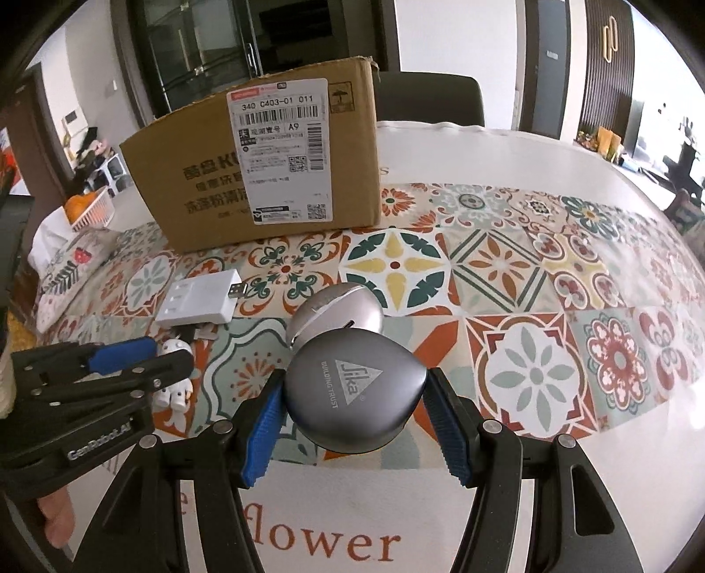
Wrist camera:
how far apart the spot at (328, 152) and the dark grey rounded case at (352, 392)
Answer in cm.
Answer: 17.0
what is distance between the spot at (246, 130) and the spot at (186, 296)
Answer in cm.
Answer: 14.3
Quick one: the dark grey rounded case at (352, 392) or the spot at (246, 130), which is farther out from the camera?
Answer: spot at (246, 130)
How far is the spot at (515, 302) from me, looking through this camera? Answer in cm.
Answer: 18.1
What's nearer the camera in this picture, the spot at (328, 152) or the spot at (434, 438)?
Answer: spot at (434, 438)
Report the point-to-point distance between the spot at (515, 302) and the spot at (206, 337). Answer in cm.
Answer: 24.0
Estimate the camera's range to the spot at (186, 296). Answer in cm.
Answer: 19.8
